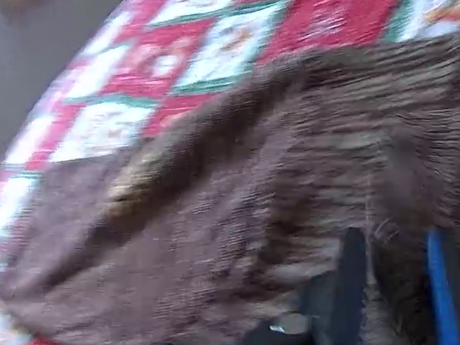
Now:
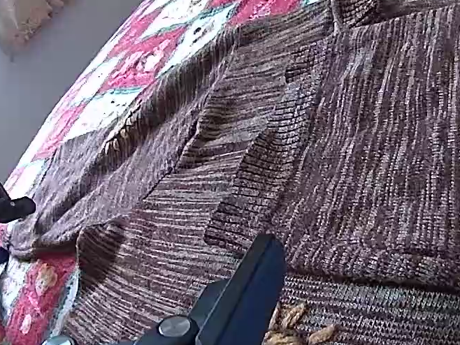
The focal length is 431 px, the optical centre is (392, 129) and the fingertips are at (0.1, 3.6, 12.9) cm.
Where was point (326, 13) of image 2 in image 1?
[451, 65]
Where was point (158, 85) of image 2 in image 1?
[181, 126]
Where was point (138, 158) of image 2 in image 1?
[160, 242]
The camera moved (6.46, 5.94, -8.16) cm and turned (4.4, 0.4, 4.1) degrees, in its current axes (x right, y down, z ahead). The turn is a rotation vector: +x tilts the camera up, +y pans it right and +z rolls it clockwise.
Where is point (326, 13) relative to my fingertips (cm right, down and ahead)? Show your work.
Match in image 1: (451, 65)
Lens distortion: small
With the camera's turn undone = (451, 65) rotated by (-4.4, -0.4, -4.1) degrees = (444, 95)
Disparity in x = 444 - 326 = 118 px
Pixels from centre = 444 - 392 = 52 px
Depth = (focal length * move right - pixels from centre * move ahead) / disparity = (431 * 6.46 - 52 * (-8.16)) / 118 = (2784.26 - (-424.32)) / 118 = 3208.58 / 118 = 27.2 cm
Right of the camera: about -4.3 cm
Down from the camera: about -7.6 cm
Offset = (right, down, depth) - fingertips = (-4.3, -7.6, 27.2) - (0.1, 3.6, 12.9) = (-4.4, -11.2, 14.3) cm
Is that point where the fingertips would close? no
